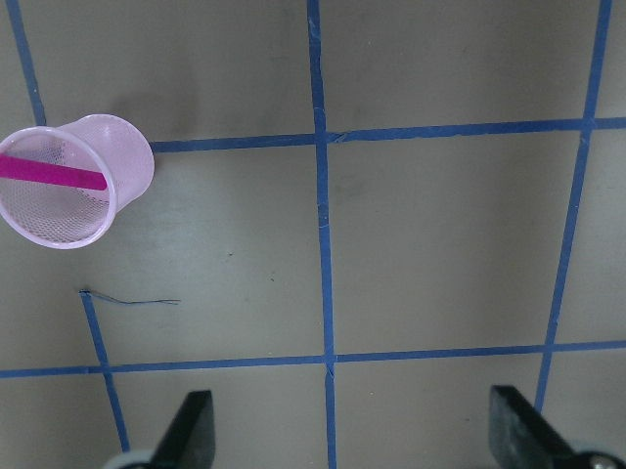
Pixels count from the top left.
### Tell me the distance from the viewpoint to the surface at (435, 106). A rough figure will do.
About 40 cm.

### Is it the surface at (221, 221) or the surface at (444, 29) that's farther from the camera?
The surface at (221, 221).

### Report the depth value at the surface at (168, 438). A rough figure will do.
About 12 cm.

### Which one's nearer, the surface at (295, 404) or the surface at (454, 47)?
The surface at (454, 47).

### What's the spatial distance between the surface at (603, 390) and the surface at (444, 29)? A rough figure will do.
About 44 cm.

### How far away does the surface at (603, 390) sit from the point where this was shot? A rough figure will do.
About 52 cm.

